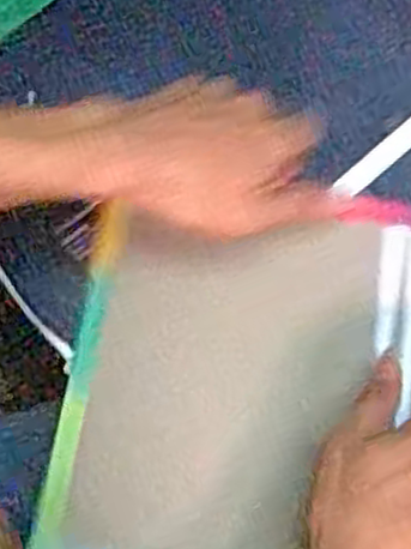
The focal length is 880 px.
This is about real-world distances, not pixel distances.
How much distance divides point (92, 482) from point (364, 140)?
259 millimetres

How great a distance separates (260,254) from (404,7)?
202 millimetres

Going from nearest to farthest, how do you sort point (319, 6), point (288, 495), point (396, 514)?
1. point (396, 514)
2. point (288, 495)
3. point (319, 6)

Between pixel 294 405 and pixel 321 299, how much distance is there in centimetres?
6.3

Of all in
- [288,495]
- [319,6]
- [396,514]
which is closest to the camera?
[396,514]

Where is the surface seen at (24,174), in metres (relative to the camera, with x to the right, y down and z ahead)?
(-0.083, -0.047, 0.412)

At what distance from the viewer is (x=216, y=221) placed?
451 mm

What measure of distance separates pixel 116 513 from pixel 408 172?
26.4 centimetres

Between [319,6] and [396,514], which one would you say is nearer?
[396,514]

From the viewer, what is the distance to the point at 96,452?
1.651 feet

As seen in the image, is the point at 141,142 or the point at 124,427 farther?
the point at 124,427

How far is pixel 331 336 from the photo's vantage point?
0.50 m

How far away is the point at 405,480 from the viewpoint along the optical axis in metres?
0.41

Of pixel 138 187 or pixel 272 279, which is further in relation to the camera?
pixel 272 279

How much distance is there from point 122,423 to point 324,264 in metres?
0.15

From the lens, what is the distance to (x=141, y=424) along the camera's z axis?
0.51 m

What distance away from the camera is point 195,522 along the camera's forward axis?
0.49m

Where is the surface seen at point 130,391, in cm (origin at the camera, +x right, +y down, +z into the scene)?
(-4.3, 6.7, 51.1)

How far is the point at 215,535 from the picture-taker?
0.49 m

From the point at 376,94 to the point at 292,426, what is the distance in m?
0.22

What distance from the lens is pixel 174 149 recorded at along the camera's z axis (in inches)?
17.15

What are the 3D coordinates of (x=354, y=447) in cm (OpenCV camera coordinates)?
(7.2, 8.4, 42.5)

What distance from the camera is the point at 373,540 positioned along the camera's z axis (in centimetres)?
39.8
